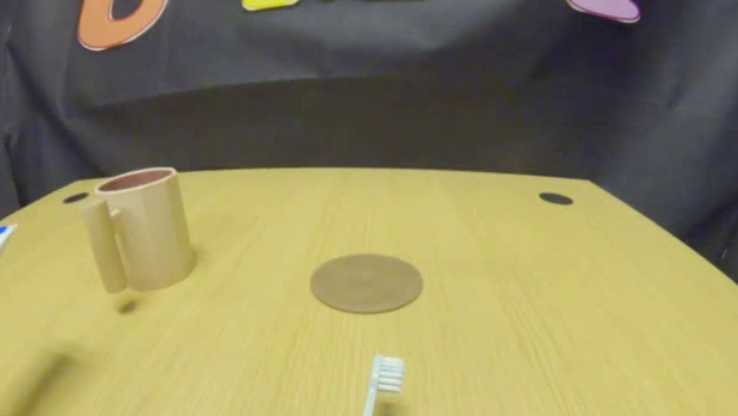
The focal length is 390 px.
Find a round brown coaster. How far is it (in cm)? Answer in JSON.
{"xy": [367, 283], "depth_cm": 33.9}
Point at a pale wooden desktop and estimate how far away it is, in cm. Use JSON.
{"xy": [614, 336], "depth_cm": 26.6}
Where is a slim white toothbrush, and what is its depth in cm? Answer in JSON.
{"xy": [383, 379], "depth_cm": 18.4}
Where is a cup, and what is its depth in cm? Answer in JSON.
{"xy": [146, 227], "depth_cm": 29.9}
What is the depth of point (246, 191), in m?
0.587
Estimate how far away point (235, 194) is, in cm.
58.0
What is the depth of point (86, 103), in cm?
63.0
